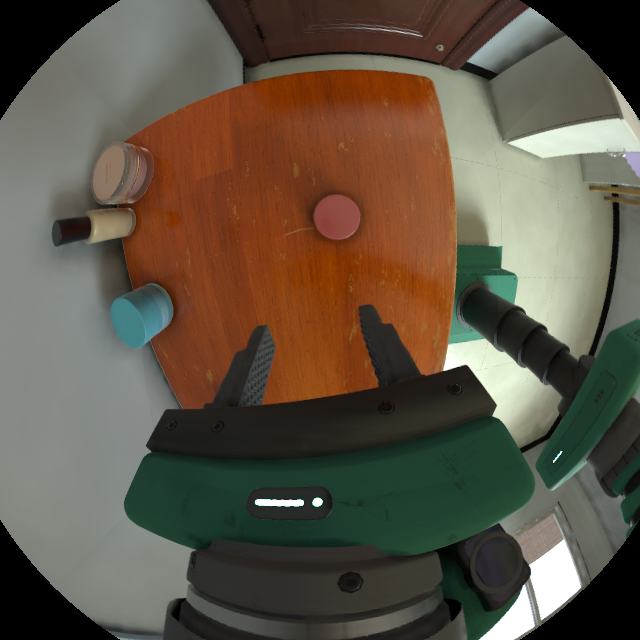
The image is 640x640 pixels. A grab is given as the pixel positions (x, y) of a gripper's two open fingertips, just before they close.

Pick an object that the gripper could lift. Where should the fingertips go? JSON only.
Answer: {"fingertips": [[312, 193], [359, 241]]}

